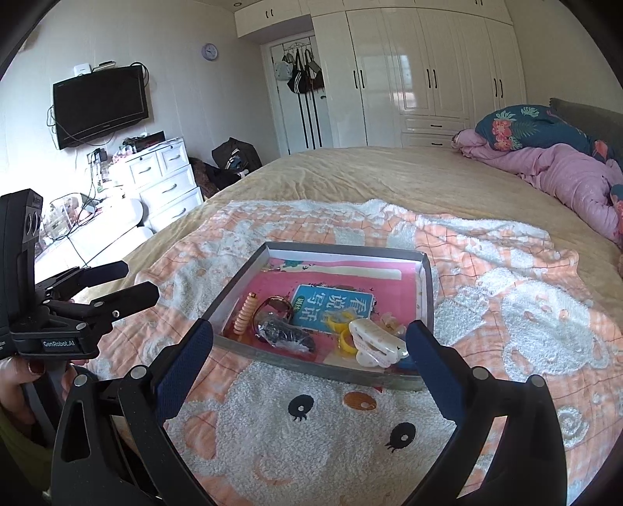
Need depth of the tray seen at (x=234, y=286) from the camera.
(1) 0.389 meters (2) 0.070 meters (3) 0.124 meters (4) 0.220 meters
1
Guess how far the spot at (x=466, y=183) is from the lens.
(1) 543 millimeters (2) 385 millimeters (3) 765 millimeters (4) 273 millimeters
3
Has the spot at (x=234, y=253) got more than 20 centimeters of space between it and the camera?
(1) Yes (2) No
1
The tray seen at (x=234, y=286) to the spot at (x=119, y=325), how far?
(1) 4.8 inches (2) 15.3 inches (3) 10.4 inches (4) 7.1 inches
3
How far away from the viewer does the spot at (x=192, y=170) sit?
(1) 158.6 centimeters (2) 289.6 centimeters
1
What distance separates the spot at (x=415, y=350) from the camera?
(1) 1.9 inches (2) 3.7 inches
2
